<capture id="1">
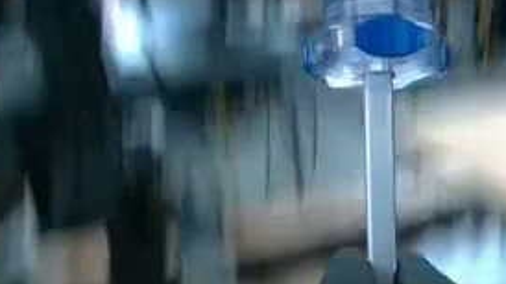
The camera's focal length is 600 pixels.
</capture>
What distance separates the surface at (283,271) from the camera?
approximately 0.579 m
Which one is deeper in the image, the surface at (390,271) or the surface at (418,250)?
the surface at (418,250)
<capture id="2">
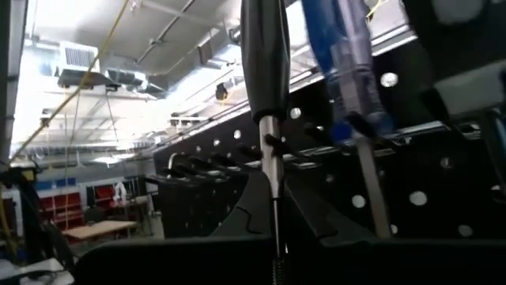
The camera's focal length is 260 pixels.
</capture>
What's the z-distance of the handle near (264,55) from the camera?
approximately 0.113 m
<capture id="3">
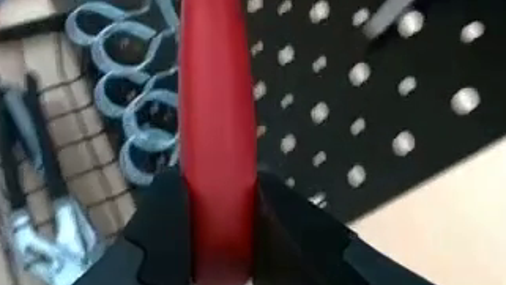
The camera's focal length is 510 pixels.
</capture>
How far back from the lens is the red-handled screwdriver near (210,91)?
approximately 0.101 m
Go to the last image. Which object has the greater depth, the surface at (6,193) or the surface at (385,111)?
the surface at (6,193)
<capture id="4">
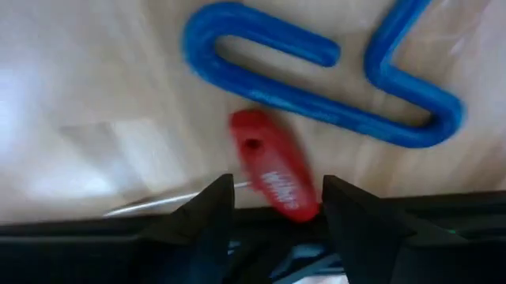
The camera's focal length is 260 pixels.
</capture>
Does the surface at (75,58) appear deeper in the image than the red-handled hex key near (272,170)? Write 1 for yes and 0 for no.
0
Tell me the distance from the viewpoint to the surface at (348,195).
approximately 0.083 m
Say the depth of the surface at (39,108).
approximately 0.105 m
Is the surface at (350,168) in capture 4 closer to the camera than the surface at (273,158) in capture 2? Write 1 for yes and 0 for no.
0
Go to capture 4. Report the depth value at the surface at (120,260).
approximately 0.035 m
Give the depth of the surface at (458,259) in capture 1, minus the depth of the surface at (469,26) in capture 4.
0.436 m
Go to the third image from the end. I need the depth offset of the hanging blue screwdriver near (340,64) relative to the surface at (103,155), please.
approximately -3.738 m
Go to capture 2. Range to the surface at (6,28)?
approximately 1.252 m
